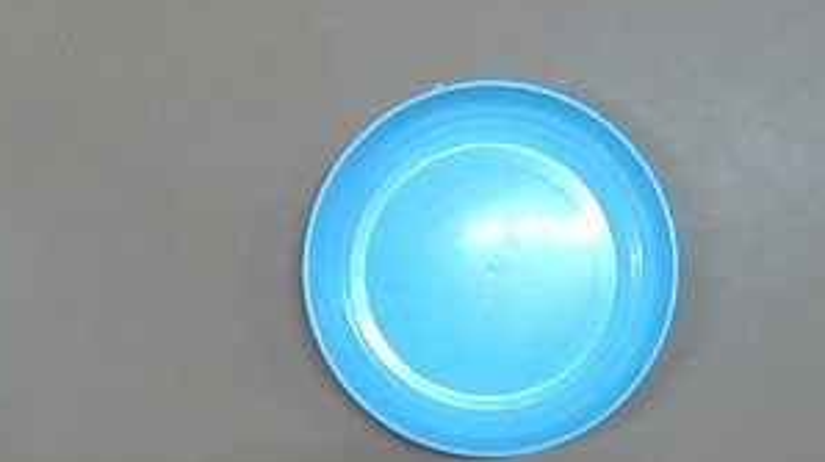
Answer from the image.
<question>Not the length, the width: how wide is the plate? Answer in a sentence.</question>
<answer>The plate measures 0.198 meters across.</answer>
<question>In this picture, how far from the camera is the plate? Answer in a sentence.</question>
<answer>Judging by eye, the plate is 0.581 meters from the camera.</answer>
